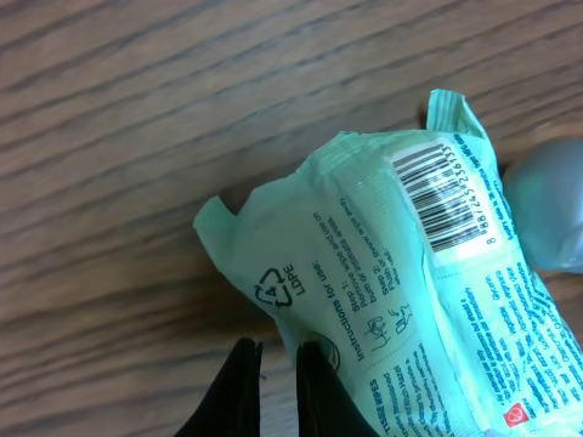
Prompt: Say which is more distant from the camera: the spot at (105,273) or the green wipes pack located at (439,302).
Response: The spot at (105,273).

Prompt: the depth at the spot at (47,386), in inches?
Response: ~4 inches.

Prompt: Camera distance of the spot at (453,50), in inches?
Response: ~5 inches.

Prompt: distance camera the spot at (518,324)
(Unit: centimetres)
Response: ~9 centimetres.

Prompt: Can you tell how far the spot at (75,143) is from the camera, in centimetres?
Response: ~11 centimetres.

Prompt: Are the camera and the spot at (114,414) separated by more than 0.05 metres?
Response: Yes.

